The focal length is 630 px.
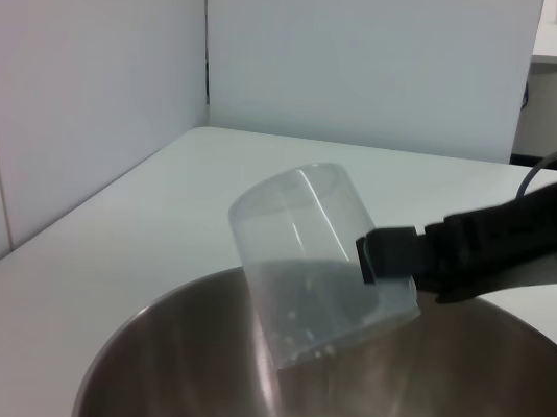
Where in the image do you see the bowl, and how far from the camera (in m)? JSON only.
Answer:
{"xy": [159, 383], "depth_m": 0.310}

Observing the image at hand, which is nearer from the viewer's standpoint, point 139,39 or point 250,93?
point 139,39

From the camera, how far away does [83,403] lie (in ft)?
0.806

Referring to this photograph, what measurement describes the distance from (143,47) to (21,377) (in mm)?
401

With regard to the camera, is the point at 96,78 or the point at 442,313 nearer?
the point at 442,313

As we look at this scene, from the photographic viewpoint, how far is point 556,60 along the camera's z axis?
1.517 metres

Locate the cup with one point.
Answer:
(319, 267)

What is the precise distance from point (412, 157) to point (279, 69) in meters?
0.204

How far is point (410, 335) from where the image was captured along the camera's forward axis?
1.144ft

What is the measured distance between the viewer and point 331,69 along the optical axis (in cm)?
79.5

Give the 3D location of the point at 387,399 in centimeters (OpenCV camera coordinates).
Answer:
(6.0, 10.6, 35.5)

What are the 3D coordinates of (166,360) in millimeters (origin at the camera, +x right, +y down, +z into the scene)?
(-56, 76, 315)

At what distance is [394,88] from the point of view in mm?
781

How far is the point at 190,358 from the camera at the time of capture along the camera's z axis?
0.328m

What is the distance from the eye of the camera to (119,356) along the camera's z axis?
284mm

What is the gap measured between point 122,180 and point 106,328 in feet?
0.865

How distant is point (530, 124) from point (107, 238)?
1359 mm

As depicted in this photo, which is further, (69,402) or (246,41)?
(246,41)

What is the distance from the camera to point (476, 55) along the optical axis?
738mm
